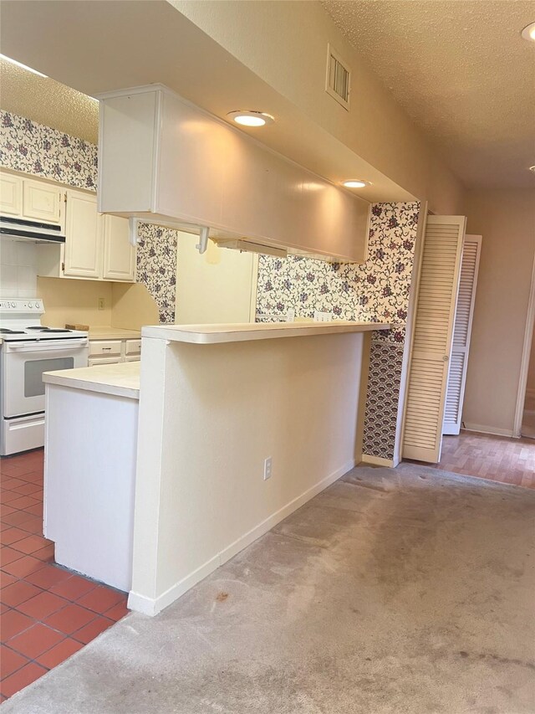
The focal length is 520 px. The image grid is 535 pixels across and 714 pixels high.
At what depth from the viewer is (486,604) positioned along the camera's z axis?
2.32 metres

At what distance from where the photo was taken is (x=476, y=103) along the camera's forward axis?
3.15 metres

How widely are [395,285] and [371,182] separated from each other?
934 mm

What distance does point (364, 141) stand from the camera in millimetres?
2773

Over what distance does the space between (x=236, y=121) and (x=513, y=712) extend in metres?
2.47

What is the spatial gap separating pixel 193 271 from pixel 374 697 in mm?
3561

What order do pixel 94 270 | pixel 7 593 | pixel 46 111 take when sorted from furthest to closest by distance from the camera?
1. pixel 94 270
2. pixel 46 111
3. pixel 7 593

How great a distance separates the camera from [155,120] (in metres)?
1.99

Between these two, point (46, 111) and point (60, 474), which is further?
point (46, 111)

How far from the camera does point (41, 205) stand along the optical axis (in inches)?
161

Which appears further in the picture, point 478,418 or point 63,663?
point 478,418

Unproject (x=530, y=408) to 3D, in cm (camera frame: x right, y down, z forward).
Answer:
(369, 72, 730)

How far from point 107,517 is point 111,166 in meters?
1.48

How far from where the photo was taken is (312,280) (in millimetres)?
4160

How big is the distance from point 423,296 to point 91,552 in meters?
3.13

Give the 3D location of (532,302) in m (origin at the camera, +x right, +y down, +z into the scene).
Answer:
(2.79, -0.57, 5.46)

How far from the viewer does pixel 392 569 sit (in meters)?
2.57

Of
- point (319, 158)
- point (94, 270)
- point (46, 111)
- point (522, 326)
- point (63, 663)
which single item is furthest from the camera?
point (522, 326)

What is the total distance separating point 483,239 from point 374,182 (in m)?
2.86

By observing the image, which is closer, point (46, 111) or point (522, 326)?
point (46, 111)

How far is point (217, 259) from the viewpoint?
4.39 m

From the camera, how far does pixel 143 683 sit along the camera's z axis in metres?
1.71

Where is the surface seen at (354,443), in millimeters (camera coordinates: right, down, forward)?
(683, 679, 4105)
